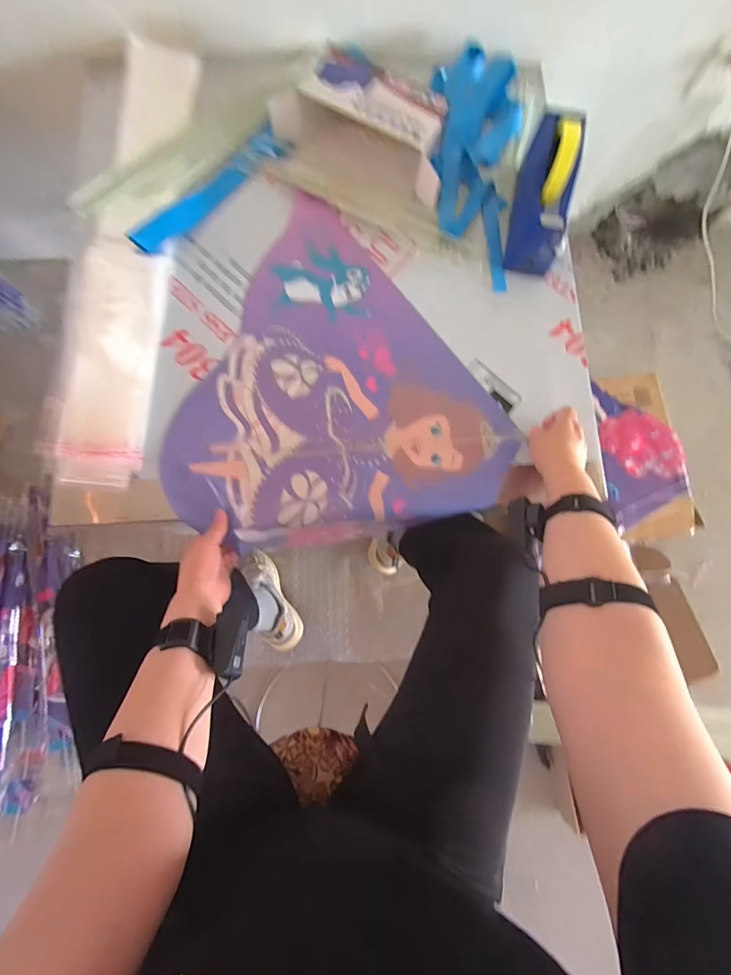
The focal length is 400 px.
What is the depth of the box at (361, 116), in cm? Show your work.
Edge pixels: (275, 107), (432, 154)
Actual size ≈ 25.7 cm
Apparent size = √((432 − 275)² + (154 − 107)²) = 164 px
Distance from the camera = focal length × actual size / apparent size = 400 × 25.7 / 164 = 62.7 cm
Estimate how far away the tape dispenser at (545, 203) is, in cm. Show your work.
Edge pixels: (560, 110), (526, 275)
Actual size ≈ 25.2 cm
Apparent size = √((560 − 526)² + (275 − 110)²) = 168 px
Distance from the camera = focal length × actual size / apparent size = 400 × 25.2 / 168 = 60.0 cm
